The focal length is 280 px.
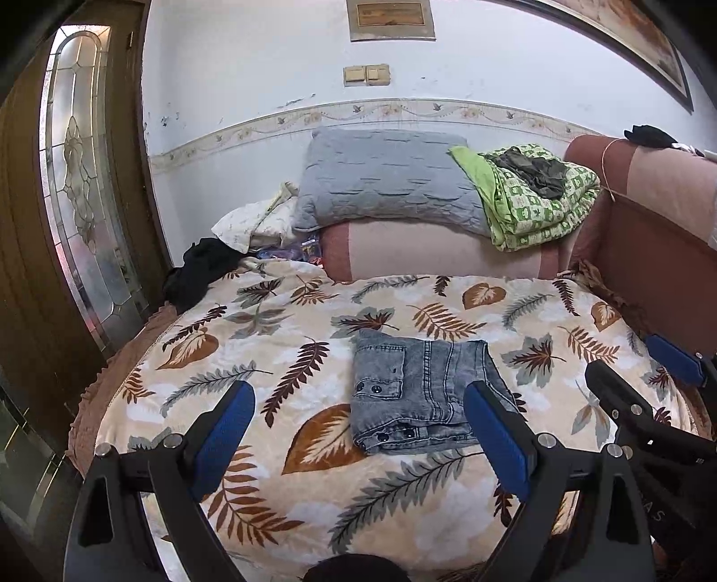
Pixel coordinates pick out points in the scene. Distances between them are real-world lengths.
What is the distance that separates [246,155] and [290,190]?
327mm

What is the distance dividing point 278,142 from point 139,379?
0.974 metres

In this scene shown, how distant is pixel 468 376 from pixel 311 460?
0.268 m

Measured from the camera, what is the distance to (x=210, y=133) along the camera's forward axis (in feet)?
3.000

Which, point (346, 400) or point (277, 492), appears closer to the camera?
point (277, 492)

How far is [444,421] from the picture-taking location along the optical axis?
331mm

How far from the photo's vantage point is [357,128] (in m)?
0.885

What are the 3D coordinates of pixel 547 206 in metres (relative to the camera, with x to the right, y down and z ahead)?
(0.546, -0.291, 0.613)

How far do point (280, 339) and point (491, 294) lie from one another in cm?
56.9

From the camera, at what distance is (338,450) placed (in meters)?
0.351

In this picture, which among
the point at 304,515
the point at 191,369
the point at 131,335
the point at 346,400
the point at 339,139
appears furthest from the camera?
the point at 131,335

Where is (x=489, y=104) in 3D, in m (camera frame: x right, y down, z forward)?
(0.514, -0.794, 0.758)

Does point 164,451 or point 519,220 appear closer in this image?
point 164,451

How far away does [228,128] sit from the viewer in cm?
90.5

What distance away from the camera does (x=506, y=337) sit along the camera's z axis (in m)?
0.542

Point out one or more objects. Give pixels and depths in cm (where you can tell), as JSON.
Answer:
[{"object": "glass door", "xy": [81, 179]}, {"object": "green patterned quilt", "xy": [538, 201], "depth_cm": 61.6}, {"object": "grey pillow", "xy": [386, 179], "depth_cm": 75.1}, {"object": "leaf-print blanket", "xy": [278, 322], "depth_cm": 63.5}, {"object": "black garment", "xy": [202, 268], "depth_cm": 79.0}]

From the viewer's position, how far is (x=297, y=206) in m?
0.813

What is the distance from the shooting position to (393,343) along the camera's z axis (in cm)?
48.2
